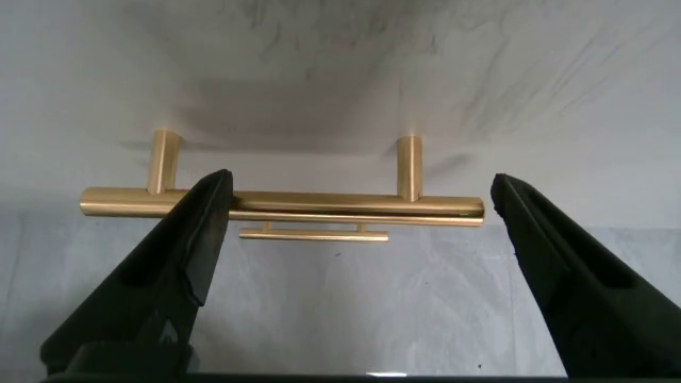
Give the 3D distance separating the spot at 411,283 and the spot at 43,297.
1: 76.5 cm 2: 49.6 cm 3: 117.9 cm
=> 2
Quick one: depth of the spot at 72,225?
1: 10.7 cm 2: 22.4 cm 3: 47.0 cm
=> 3
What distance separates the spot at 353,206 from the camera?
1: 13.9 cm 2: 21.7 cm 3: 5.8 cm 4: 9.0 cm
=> 1
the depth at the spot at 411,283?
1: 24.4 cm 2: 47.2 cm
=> 2
